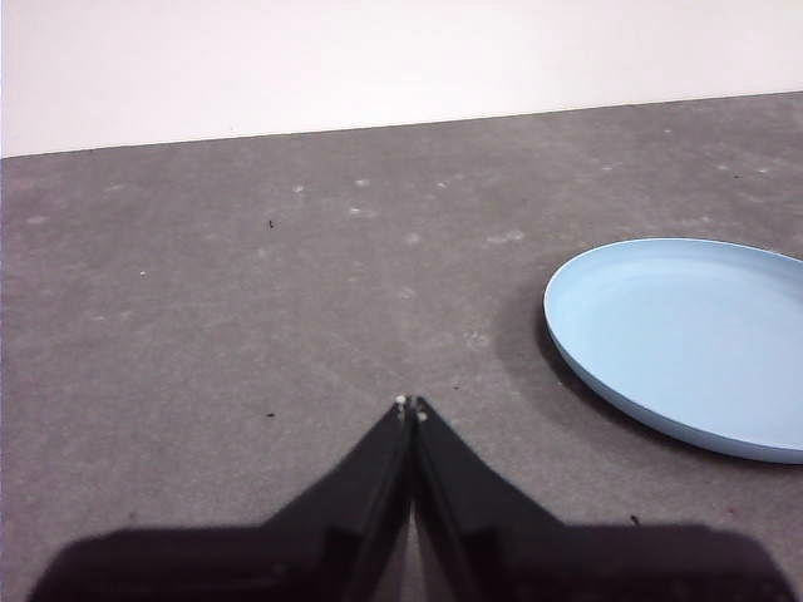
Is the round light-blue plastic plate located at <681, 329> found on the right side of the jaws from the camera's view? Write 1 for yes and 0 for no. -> 1
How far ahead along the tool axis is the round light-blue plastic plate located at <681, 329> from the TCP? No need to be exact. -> roughly 21 centimeters
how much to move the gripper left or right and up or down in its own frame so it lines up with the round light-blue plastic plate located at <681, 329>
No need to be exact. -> 17 centimeters right and 7 centimeters down
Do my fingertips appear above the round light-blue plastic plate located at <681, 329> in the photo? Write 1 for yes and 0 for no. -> 0
